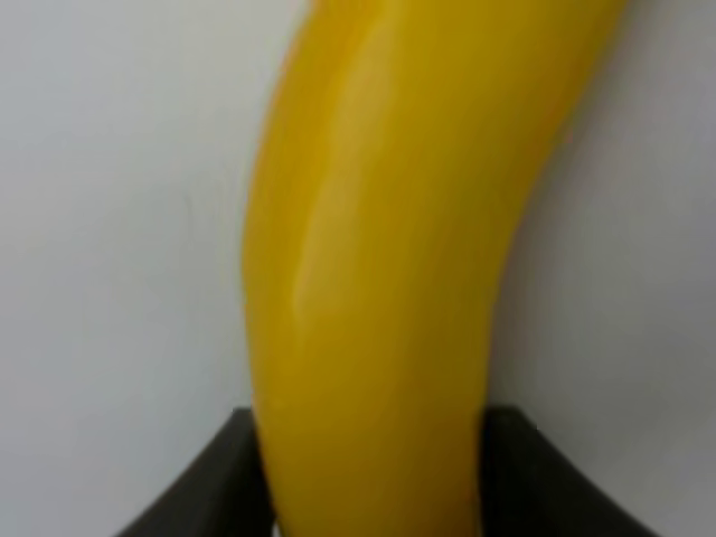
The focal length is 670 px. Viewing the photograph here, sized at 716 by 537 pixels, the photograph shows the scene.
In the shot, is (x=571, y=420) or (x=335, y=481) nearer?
(x=335, y=481)

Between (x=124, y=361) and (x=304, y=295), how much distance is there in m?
0.059

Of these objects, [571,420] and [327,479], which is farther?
[571,420]

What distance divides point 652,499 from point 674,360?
0.038 meters

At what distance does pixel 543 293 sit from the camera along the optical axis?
126mm

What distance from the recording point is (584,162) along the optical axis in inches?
4.67

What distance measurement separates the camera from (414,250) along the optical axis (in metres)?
0.086

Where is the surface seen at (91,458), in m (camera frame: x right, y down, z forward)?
(-0.038, 0.027, 0.097)

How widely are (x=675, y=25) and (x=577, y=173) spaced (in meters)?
0.028

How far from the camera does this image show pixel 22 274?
125mm

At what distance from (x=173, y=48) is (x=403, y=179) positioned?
5.2 centimetres

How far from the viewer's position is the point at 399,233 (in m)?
0.086

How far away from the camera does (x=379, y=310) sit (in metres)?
0.087

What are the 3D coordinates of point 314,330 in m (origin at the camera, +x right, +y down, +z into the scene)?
(-0.006, 0.008, 0.088)

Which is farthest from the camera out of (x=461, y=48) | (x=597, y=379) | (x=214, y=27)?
(x=597, y=379)

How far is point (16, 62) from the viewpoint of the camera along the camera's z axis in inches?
4.46

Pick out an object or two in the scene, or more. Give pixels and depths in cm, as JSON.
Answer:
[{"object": "banana", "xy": [379, 257], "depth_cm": 8.6}]

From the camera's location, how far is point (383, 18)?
8.3 cm
